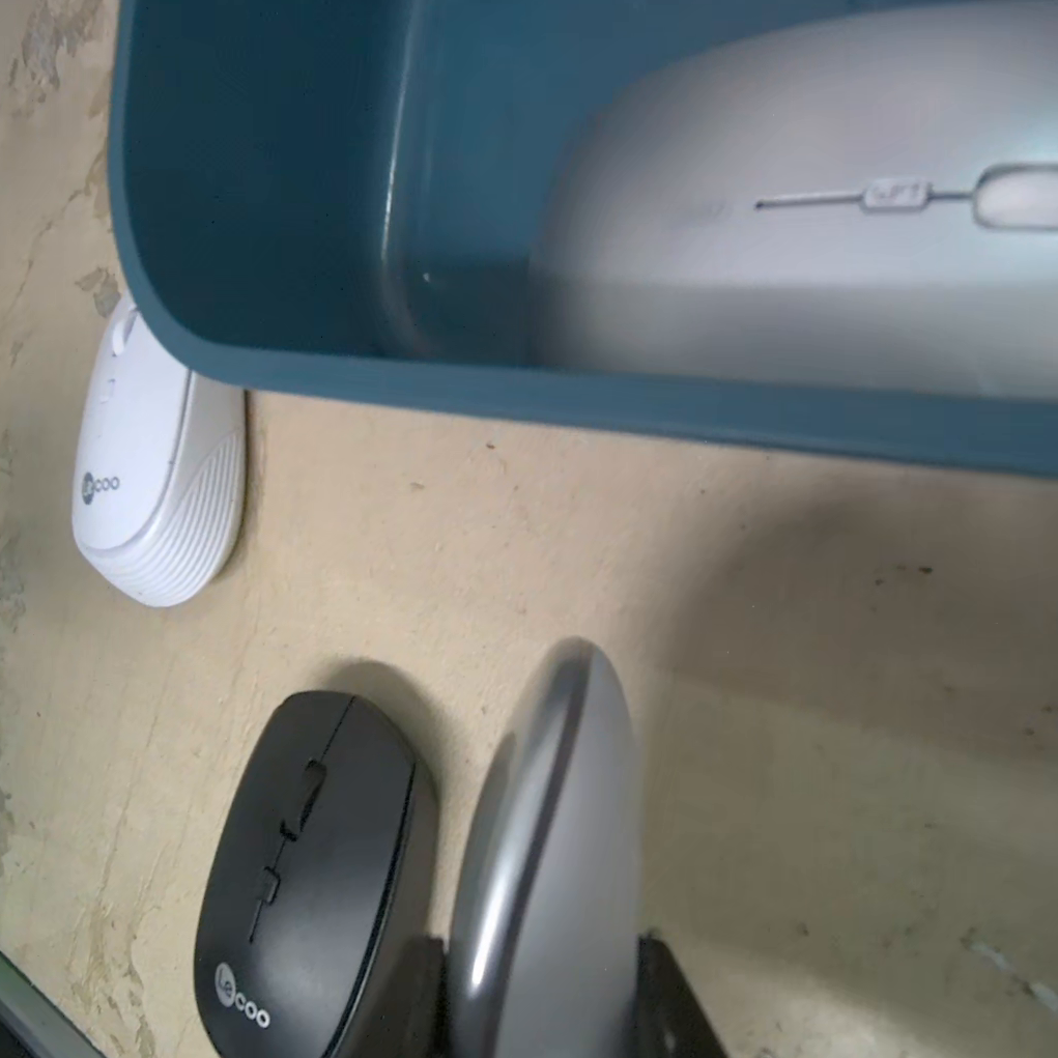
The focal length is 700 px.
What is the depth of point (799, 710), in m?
0.131
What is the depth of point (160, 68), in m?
0.136
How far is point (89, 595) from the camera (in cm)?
26.4
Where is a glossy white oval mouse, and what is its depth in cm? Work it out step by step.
Position in the image: (155, 491)
Opposite edges: (77, 442), (245, 464)
Span in the image = sqrt((245 - 77)^2 + (464 - 442)^2) = 169 px
Actual span: about 5.0 cm
Distance = focal length * actual span / span in the image = 700 * 5.0 / 169 = 20.7 cm
